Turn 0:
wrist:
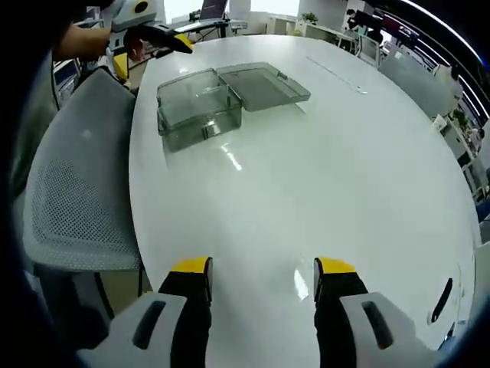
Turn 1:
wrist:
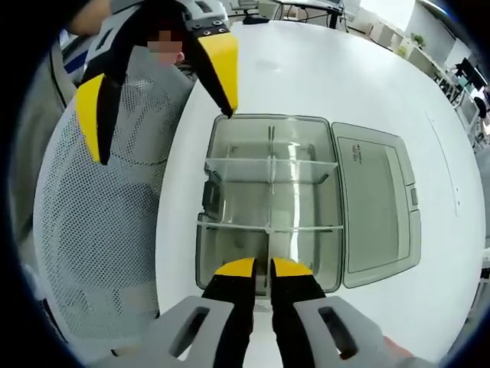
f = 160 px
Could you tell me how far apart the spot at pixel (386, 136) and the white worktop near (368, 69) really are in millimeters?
288 millimetres.
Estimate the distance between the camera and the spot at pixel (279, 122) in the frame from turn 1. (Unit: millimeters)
156 millimetres.
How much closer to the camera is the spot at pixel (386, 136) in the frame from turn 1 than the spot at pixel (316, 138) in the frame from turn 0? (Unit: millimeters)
82 millimetres.
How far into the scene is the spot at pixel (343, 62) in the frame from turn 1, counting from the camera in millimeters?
259 millimetres.
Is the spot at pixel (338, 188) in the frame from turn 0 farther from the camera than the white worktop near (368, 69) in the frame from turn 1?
No.
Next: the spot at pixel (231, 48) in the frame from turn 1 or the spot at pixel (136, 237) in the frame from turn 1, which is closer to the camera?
The spot at pixel (231, 48) in the frame from turn 1.
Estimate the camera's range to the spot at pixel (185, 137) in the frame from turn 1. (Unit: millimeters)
200 millimetres.
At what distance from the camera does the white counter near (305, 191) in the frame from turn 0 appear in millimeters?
188 millimetres.
